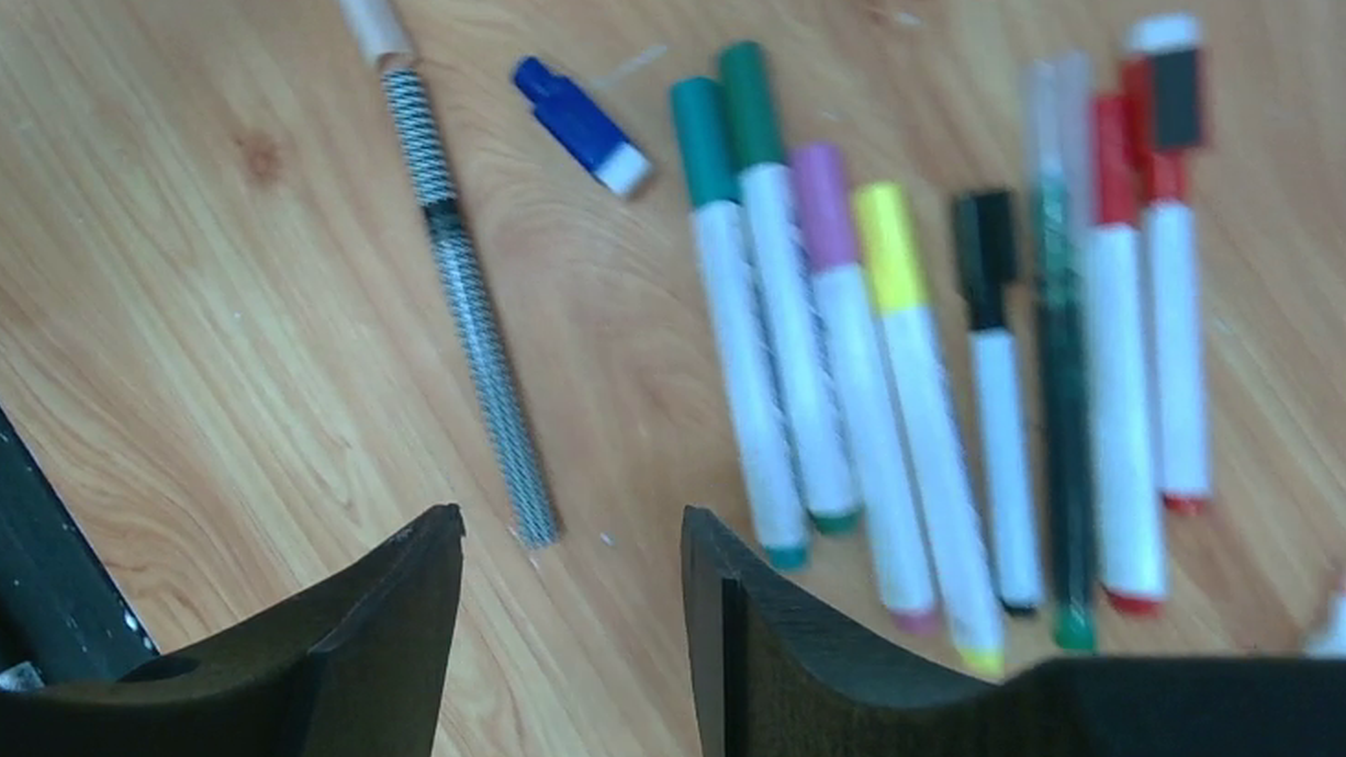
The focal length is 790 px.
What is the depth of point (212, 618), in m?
0.24
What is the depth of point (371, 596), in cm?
9.8
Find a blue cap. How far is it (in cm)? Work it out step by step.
Pixel: (572, 116)
Opposite edges: (519, 62), (609, 156)
Apparent span = √((609 − 519)² + (156 − 62)²) = 130 px
Physical span ≈ 3.3 cm
Depth = focal length × physical span ÷ apparent span = 790 × 3.3 ÷ 130 = 20.1 cm
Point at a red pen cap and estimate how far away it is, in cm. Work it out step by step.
Pixel: (1113, 151)
Opposite edges: (1110, 94), (1117, 222)
Apparent span = √((1117 − 1110)² + (222 − 94)²) = 128 px
Physical span ≈ 2.8 cm
Depth = focal length × physical span ÷ apparent span = 790 × 2.8 ÷ 128 = 17.3 cm
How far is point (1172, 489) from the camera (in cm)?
18.4
